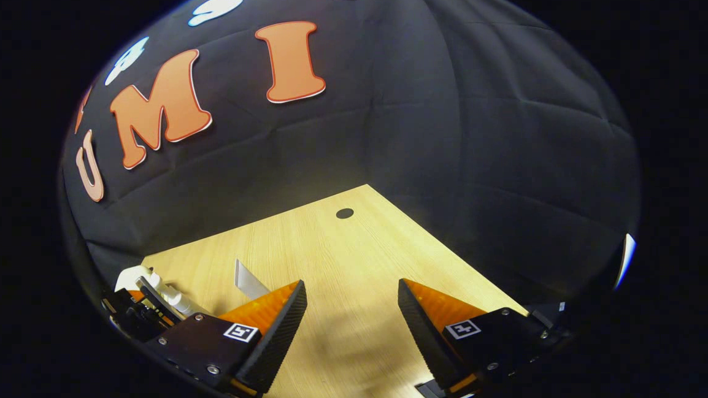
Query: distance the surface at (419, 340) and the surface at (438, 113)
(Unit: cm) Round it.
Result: 68 cm
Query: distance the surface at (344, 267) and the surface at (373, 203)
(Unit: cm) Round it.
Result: 28 cm
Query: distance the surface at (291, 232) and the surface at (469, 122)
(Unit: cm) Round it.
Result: 70 cm
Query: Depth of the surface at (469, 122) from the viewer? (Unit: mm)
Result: It's roughly 522 mm from the lens.
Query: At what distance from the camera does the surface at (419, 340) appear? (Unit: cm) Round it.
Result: The camera is 8 cm from the surface at (419, 340).
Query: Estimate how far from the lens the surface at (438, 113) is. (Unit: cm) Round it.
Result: Looks like 56 cm.
